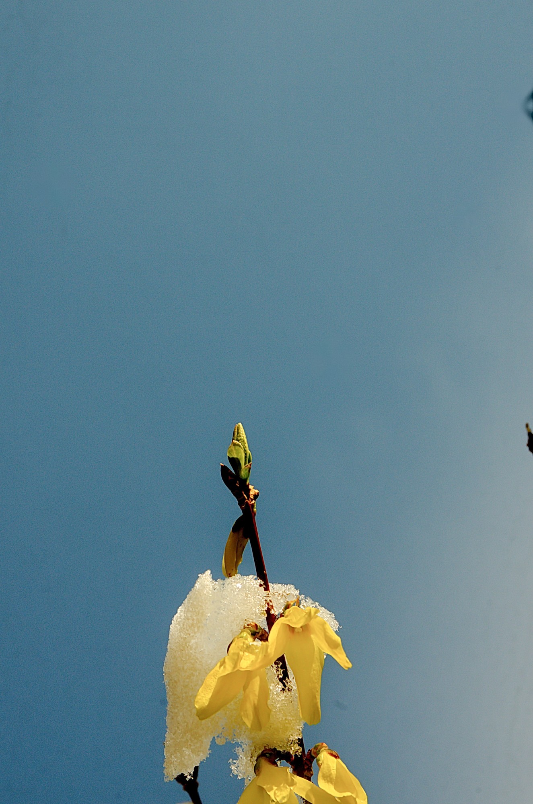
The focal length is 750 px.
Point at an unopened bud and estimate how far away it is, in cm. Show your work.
Pixel: (240, 453)
Opposite edges: (238, 422), (242, 479)
Span in pixels = sqrt((242 - 238)**2 + (479 - 422)**2) = 57 px
Real span ~ 1.3 cm
Distance from the camera = focal length * real span / span in pixels = 750 * 1.3 / 57 = 17.1 cm
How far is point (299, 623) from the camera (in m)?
0.15
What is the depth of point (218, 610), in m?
0.17
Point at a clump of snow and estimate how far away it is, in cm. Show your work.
Pixel: (202, 655)
Opposite edges: (189, 772), (236, 575)
Span in pixels = sqrt((236 - 189)**2 + (772 - 575)**2) = 203 px
Real span ~ 4.4 cm
Distance from the camera = focal length * real span / span in pixels = 750 * 4.4 / 203 = 16.3 cm
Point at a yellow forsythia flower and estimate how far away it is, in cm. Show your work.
Pixel: (307, 654)
Opposite edges: (297, 604), (318, 722)
Span in pixels = sqrt((318 - 297)**2 + (722 - 604)**2) = 120 px
Real span ~ 2.4 cm
Distance from the camera = focal length * real span / span in pixels = 750 * 2.4 / 120 = 15.0 cm
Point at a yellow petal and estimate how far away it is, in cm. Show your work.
Pixel: (306, 673)
Opposite edges: (300, 631), (313, 723)
Span in pixels = sqrt((313 - 300)**2 + (723 - 631)**2) = 93 px
Real span ~ 1.9 cm
Distance from the camera = focal length * real span / span in pixels = 750 * 1.9 / 93 = 15.3 cm
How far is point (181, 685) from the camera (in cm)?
16.2
